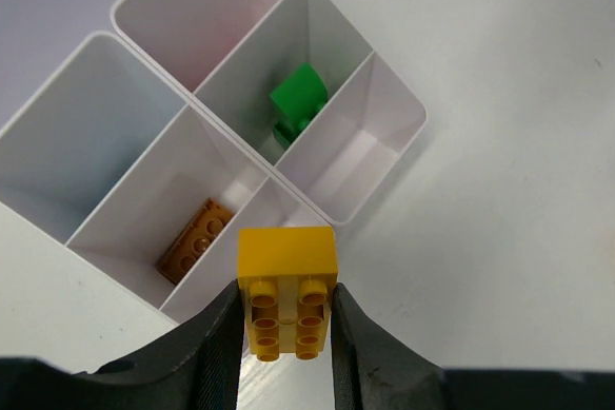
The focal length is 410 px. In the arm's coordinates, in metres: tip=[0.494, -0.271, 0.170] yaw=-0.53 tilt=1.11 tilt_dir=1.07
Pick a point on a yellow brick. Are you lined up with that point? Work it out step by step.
Yellow brick: at (288, 272)
Where the gripper would land if lowered vertically: (288, 290)
Offset right in the picture: about 0.002 m
Offset up in the picture: about 0.004 m
Picture right, in the arm's axes = (cos(yaw), sin(yaw)) = (cos(-0.53), sin(-0.53)) = (0.863, -0.506)
Picture up, in the arm's axes = (-sin(yaw), cos(yaw)) = (0.506, 0.863)
Move = offset right * picture right + offset up * picture up = 0.002 * (0.863, -0.506) + 0.004 * (0.506, 0.863) = (0.004, 0.002) m
Goal = tip + move = (0.494, -0.271) + (0.004, 0.002) = (0.498, -0.269) m
Distance to move = sqrt(0.004^2 + 0.002^2) = 0.004 m
Lined up (within 0.02 m)? 0.004 < 0.02, so yes
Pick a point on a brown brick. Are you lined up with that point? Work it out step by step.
Brown brick: at (193, 240)
Where the gripper would land if lowered vertically: (288, 290)
Offset right in the picture: about -0.085 m
Offset up in the picture: about 0.051 m
Picture right, in the arm's axes = (cos(yaw), sin(yaw)) = (cos(-0.53), sin(-0.53)) = (0.863, -0.506)
Picture up, in the arm's axes = (-sin(yaw), cos(yaw)) = (0.506, 0.863)
Move = offset right * picture right + offset up * picture up = -0.085 * (0.863, -0.506) + 0.051 * (0.506, 0.863) = (-0.048, 0.087) m
Goal = tip + move = (0.494, -0.271) + (-0.048, 0.087) = (0.446, -0.184) m
Distance to move = sqrt((-0.048)^2 + 0.087^2) = 0.099 m
Lined up (within 0.02 m)? 0.099 >= 0.02, so no
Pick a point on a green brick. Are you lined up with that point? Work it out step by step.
Green brick: at (298, 97)
Where the gripper would land if lowered vertically: (288, 290)
Offset right in the picture: about -0.004 m
Offset up in the picture: about 0.128 m
Picture right, in the arm's axes = (cos(yaw), sin(yaw)) = (cos(-0.53), sin(-0.53)) = (0.863, -0.506)
Picture up, in the arm's axes = (-sin(yaw), cos(yaw)) = (0.506, 0.863)
Move = offset right * picture right + offset up * picture up = -0.004 * (0.863, -0.506) + 0.128 * (0.506, 0.863) = (0.061, 0.112) m
Goal = tip + move = (0.494, -0.271) + (0.061, 0.112) = (0.555, -0.159) m
Distance to move = sqrt(0.061^2 + 0.112^2) = 0.128 m
Lined up (within 0.02 m)? 0.128 >= 0.02, so no
